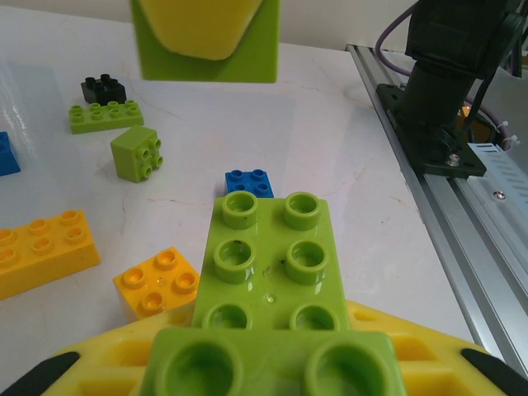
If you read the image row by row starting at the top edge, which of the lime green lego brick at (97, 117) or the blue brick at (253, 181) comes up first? the lime green lego brick
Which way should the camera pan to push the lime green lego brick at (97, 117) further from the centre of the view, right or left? right
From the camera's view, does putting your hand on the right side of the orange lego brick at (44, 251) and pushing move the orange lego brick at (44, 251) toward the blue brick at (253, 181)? no
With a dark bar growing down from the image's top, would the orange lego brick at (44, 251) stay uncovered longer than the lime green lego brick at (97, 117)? yes
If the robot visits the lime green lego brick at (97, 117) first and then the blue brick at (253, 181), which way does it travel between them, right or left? right
